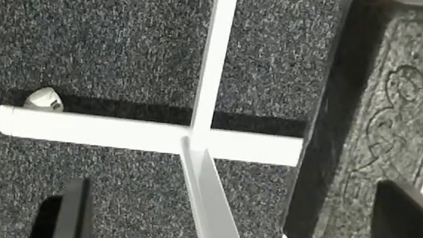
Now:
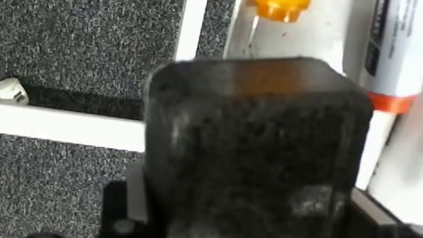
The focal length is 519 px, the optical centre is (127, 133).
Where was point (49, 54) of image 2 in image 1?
[82, 64]
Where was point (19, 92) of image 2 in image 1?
[55, 100]
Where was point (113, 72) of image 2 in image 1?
[141, 79]
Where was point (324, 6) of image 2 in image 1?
out of view
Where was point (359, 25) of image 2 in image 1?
out of view
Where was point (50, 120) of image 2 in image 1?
[86, 125]
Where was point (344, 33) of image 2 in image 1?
out of view
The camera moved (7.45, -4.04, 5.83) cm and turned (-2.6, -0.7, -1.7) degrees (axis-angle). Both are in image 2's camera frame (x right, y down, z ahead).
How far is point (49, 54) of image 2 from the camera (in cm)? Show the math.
Match in image 1: (82, 64)
Lens distortion: small
Corrected for the turn = (82, 64) rotated by (2.6, 0.7, 1.7) degrees = (91, 39)
Disparity in x = 91 - 49 = 42 px
Pixels from centre = 91 - 127 = -36 px
Depth = (focal length × move right - pixels from centre × move ahead) / disparity = (519 × 7.45 - (-36) × 5.83) / 42 = (3866.55 - (-209.88)) / 42 = 4076.43 / 42 = 97.1 cm
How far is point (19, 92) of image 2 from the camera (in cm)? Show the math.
Match in image 1: (55, 100)
Lens distortion: small
Corrected for the turn = (55, 100) rotated by (2.6, 0.7, 1.7) degrees = (63, 74)
Disparity in x = 63 - 19 = 44 px
Pixels from centre = 63 - 127 = -64 px
Depth = (focal length × move right - pixels from centre × move ahead) / disparity = (519 × 7.45 - (-64) × 5.83) / 44 = (3866.55 - (-373.12)) / 44 = 4239.67 / 44 = 96.4 cm
